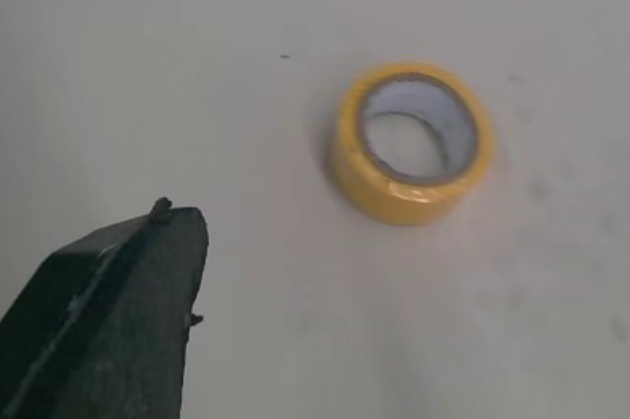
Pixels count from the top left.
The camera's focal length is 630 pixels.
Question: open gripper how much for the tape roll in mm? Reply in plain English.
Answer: Roughly 47 mm.

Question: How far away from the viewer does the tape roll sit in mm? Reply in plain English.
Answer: 183 mm or so.

